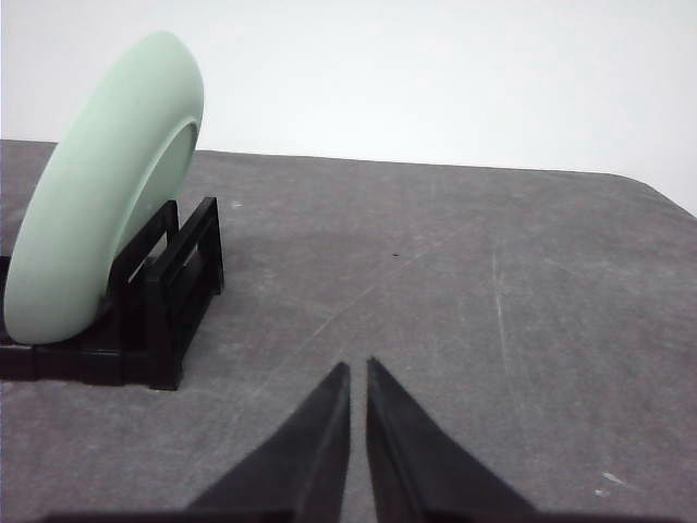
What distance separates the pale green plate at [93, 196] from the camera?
219 millimeters
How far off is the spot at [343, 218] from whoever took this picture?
530 millimeters
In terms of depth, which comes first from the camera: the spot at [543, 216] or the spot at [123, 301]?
the spot at [123, 301]
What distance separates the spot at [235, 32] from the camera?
636 millimeters
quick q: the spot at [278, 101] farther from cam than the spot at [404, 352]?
yes
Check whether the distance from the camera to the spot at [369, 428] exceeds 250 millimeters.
no
